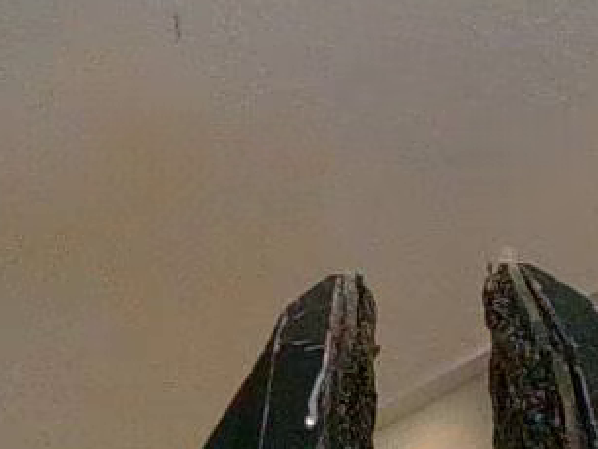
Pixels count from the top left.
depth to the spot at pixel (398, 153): 281 mm
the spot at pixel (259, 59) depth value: 208 mm
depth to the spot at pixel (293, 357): 85 mm
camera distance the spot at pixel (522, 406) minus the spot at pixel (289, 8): -113 mm
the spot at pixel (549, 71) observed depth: 287 mm
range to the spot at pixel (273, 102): 225 mm
